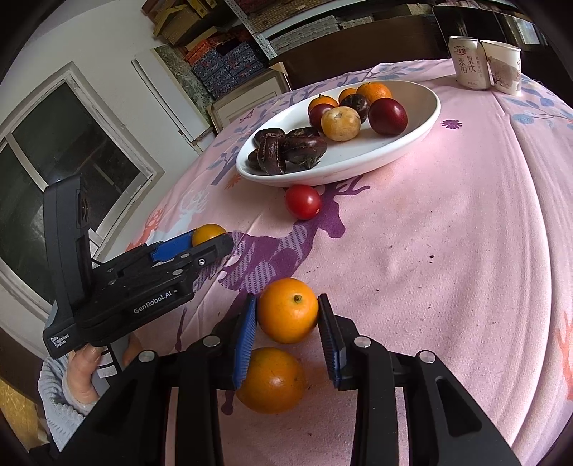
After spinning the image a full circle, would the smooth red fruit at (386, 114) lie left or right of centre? right
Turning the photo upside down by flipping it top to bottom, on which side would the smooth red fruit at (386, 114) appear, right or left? right
